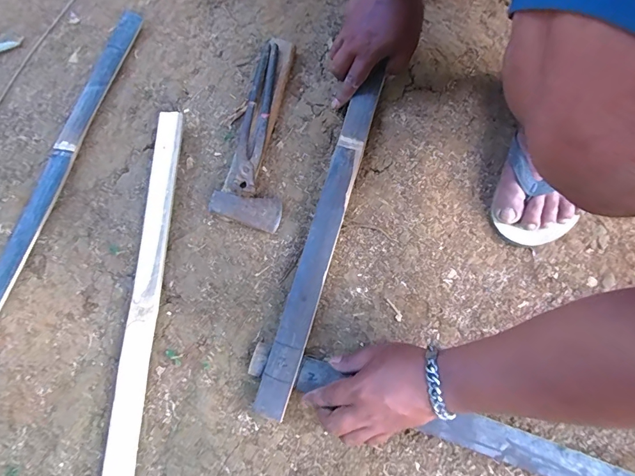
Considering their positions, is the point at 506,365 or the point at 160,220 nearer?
the point at 506,365

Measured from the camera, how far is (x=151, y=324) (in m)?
0.45

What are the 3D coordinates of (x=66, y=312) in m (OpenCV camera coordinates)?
(-0.314, 0.093, 0.475)

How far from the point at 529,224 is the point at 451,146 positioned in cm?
14.2

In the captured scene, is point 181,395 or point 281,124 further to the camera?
point 281,124

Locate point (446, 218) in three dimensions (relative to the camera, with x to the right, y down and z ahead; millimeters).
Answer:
(168, -25, 491)

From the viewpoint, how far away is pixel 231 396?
1.451 feet

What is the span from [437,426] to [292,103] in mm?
453

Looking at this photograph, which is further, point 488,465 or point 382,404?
point 488,465

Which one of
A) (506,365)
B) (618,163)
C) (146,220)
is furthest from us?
(146,220)

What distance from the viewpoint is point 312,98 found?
1.781 ft

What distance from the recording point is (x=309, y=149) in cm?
51.8

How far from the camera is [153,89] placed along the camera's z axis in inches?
21.94

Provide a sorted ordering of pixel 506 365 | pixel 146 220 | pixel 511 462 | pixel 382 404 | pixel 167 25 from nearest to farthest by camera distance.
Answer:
pixel 506 365
pixel 382 404
pixel 511 462
pixel 146 220
pixel 167 25

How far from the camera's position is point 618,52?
13.9cm

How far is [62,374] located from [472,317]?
0.50 metres

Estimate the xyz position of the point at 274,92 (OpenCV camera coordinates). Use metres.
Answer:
(-0.059, -0.199, 0.519)

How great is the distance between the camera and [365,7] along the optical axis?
45.3 cm

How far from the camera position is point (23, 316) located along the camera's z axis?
18.51 inches

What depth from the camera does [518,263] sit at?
0.48m

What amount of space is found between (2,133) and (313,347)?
52.8 centimetres

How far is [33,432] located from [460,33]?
30.27 inches

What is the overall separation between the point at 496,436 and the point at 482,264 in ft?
0.65
